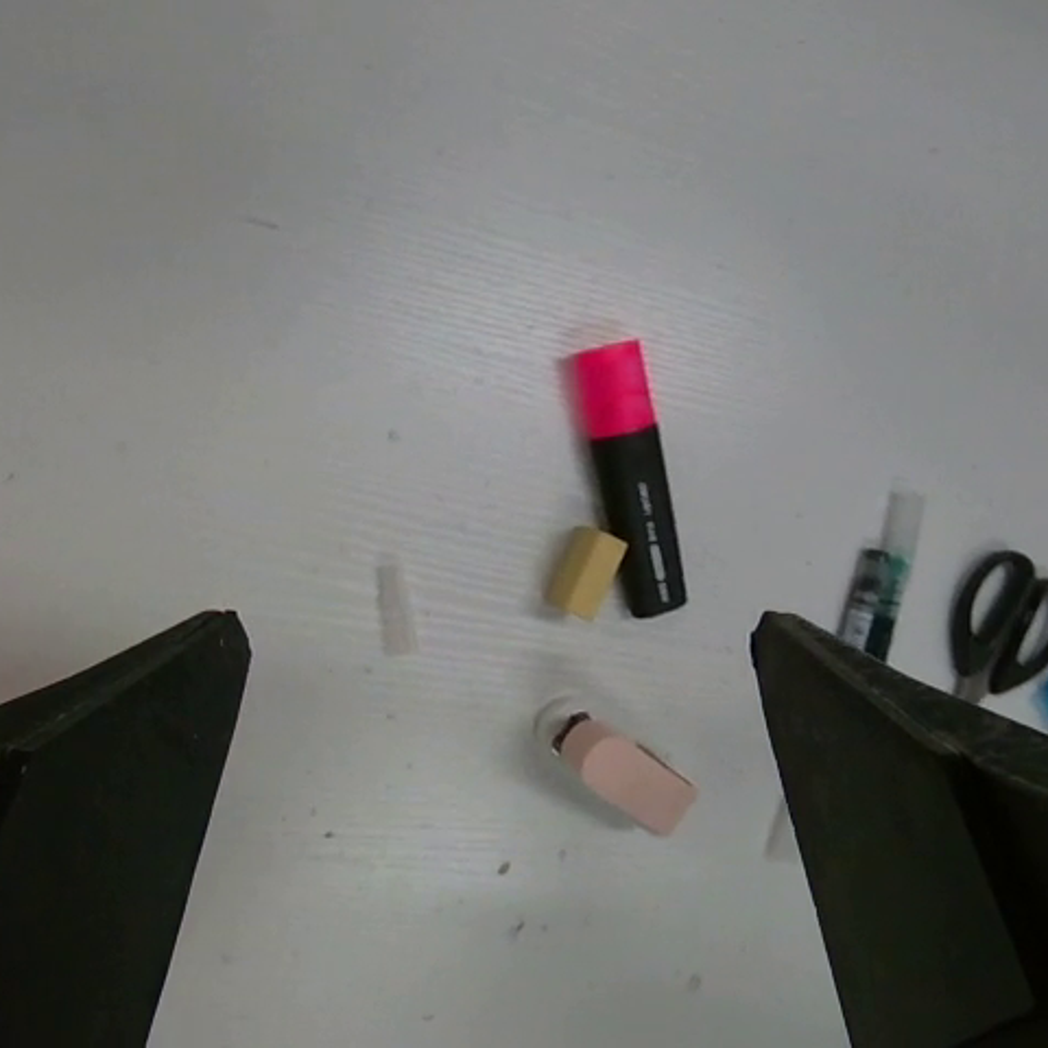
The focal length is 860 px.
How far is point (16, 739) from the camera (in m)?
0.089
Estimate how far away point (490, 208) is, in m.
0.304
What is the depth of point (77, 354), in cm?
26.9
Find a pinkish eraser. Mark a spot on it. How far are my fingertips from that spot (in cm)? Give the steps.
Where the fingertips would meet: at (498, 629), depth ≈ 14.9 cm
Pinkish eraser: at (610, 763), depth ≈ 30.1 cm
Ahead = object depth - fingertip depth = 30.1 - 14.9 = 15.2 cm
Right of the fingertips ≈ 3.3 cm
Down from the fingertips ≈ 6.4 cm
Distance = √(ahead² + right² + down²) = √(15.2² + 3.3² + 6.4²) = 16.8 cm
